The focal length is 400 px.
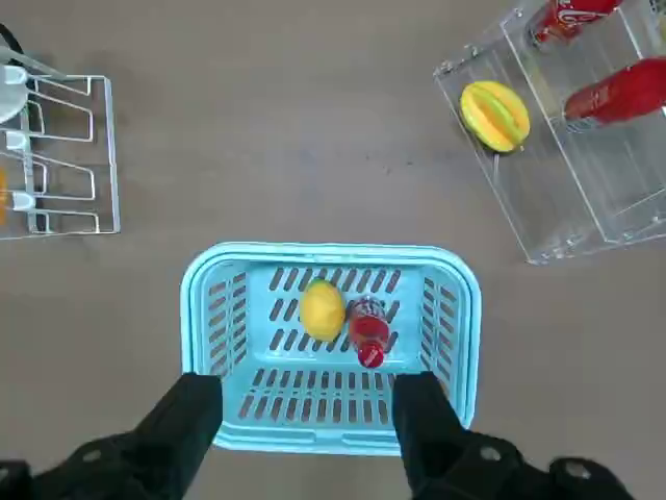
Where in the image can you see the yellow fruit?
(322, 310)

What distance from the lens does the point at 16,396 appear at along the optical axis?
64.6 cm

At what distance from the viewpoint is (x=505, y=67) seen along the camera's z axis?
56.1 centimetres

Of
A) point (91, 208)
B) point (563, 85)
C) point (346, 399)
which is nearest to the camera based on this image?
point (346, 399)

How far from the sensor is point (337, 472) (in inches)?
25.31

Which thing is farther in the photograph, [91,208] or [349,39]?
[91,208]

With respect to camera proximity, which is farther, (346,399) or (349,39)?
(349,39)

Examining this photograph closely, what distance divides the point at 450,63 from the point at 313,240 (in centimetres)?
31.7

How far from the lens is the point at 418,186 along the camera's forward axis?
0.586 m

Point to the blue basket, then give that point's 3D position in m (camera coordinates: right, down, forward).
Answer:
(203, 313), at (-0.149, 0.066, 0.451)

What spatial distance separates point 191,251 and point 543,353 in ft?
1.825

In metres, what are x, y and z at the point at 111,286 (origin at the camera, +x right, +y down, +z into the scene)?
(-0.348, 0.051, 0.620)

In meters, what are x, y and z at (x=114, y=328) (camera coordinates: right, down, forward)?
(-0.347, 0.117, 0.628)

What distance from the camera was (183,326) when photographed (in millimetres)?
436

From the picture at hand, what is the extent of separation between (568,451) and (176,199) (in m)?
0.719

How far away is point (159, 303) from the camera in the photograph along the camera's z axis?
0.621 meters

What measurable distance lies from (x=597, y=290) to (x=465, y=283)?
12.06 inches

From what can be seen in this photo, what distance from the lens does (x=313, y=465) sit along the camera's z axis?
643mm

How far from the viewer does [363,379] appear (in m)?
0.581
